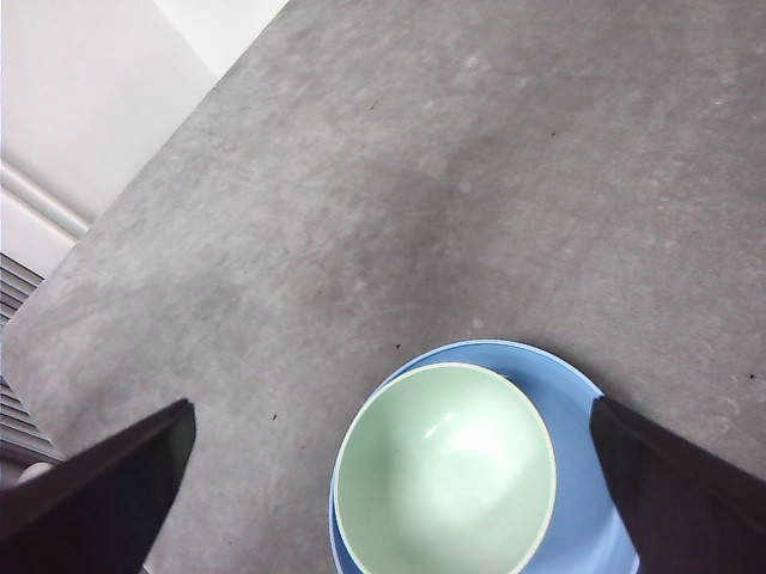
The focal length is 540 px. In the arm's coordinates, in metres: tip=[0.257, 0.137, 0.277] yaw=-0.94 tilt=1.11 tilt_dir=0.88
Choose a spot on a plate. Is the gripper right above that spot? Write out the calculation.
Plate: pixel (575, 395)
Spot straight below the gripper: below the image
Gap right in the image ≈ 0.017 m
Gap up in the image ≈ 0.109 m
Image right, in the arm's axes = (cos(yaw), sin(yaw)) = (cos(-0.94), sin(-0.94)) = (0.590, -0.808)
Image up, in the arm's axes = (-sin(yaw), cos(yaw)) = (0.808, 0.590)
Move = gap right × image right + gap up × image up = 0.017 × (0.590, -0.808) + 0.109 × (0.808, 0.590) = (0.098, 0.051) m
Goal = tip + move = (0.257, 0.137) + (0.098, 0.051) = (0.355, 0.188) m
Length of the move = √(0.098² + 0.051²) = 0.110 m
Lined up (within 0.02 m)? 0.110 ≥ 0.02, so no
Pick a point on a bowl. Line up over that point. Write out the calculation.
Bowl: pixel (445, 472)
Spot straight below the gripper: below the image
Gap right in the image ≈ -0.079 m
Gap up in the image ≈ 0.078 m
Image right, in the arm's axes = (cos(yaw), sin(yaw)) = (cos(-0.94), sin(-0.94)) = (0.590, -0.808)
Image up, in the arm's axes = (-sin(yaw), cos(yaw)) = (0.808, 0.590)
Move = gap right × image right + gap up × image up = -0.079 × (0.590, -0.808) + 0.078 × (0.808, 0.590) = (0.016, 0.110) m
Goal = tip + move = (0.257, 0.137) + (0.016, 0.110) = (0.273, 0.247) m
Length of the move = √(0.016² + 0.110²) = 0.111 m
Lined up already (within 0.02 m)? 0.111 ≥ 0.02, so no
